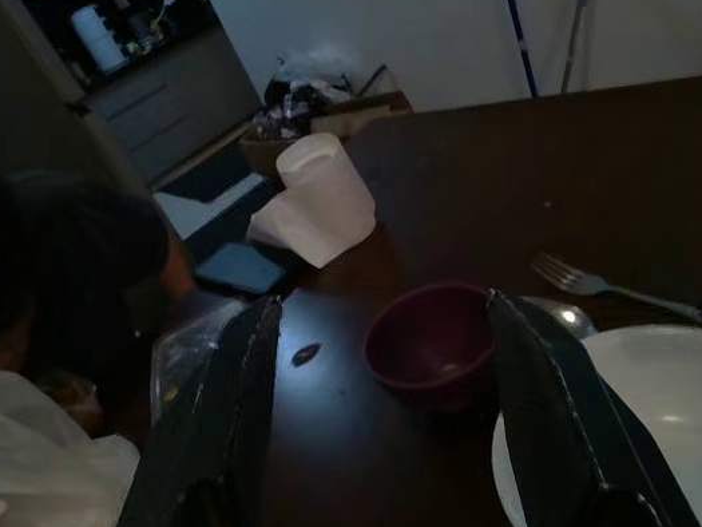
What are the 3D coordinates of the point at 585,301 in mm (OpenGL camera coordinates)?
(166, -27, -395)

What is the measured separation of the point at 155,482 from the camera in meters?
0.069

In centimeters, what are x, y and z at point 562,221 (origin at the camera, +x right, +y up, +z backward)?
(18.2, 3.7, -47.7)

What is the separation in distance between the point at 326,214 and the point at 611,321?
299 mm

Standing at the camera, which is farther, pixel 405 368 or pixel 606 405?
pixel 405 368

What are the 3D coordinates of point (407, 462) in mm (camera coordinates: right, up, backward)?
(35, -125, -350)

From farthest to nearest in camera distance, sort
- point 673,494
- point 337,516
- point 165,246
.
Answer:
point 165,246 > point 337,516 > point 673,494

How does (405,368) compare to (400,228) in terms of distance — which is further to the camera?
(400,228)

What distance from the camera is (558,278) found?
1.385 feet

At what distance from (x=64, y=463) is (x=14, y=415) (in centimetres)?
4.7

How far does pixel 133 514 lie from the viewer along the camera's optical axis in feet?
0.233

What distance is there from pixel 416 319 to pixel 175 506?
319 millimetres

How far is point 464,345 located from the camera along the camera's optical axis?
0.377 meters

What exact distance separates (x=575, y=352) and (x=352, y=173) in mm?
505

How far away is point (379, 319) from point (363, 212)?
233mm

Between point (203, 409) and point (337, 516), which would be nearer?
point (203, 409)

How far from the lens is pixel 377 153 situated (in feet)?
2.577

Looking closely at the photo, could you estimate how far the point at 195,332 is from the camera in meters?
0.587

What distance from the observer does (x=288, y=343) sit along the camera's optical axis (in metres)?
0.511

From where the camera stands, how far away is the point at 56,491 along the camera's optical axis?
352 millimetres

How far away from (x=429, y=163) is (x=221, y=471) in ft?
2.117

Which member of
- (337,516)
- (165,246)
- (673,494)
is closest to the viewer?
(673,494)

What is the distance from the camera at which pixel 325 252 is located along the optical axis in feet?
1.928
